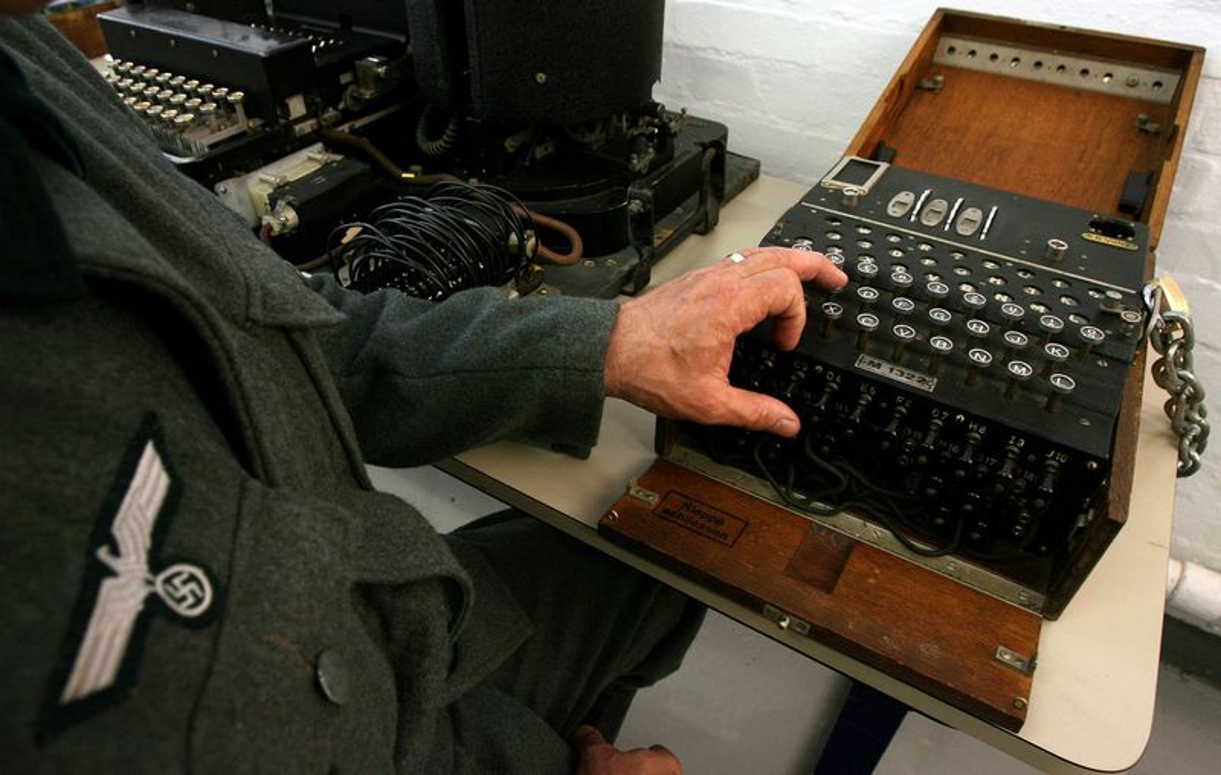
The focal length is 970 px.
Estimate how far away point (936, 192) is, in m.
0.790
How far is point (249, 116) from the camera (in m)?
0.903
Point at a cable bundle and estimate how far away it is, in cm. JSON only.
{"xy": [437, 243], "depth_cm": 79.2}
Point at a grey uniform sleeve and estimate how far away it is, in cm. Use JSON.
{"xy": [467, 369], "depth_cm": 66.9}
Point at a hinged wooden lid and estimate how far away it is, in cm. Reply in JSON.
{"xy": [837, 591], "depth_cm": 61.2}
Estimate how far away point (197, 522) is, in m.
0.449
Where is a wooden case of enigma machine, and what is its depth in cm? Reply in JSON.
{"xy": [948, 363], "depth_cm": 62.6}
